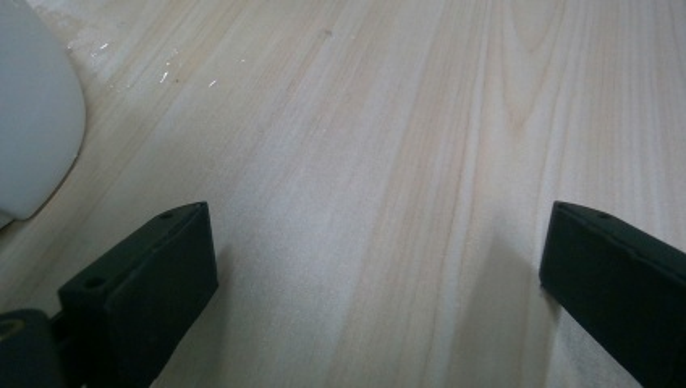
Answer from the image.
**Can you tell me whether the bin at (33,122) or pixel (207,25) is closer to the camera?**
the bin at (33,122)

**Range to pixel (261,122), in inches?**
about 4.9 in

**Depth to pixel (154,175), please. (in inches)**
about 4.4 in

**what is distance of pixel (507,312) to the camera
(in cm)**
about 9.4 cm

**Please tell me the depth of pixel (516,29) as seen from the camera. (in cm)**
about 14.9 cm

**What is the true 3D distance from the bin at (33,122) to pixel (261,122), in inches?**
about 2.5 in

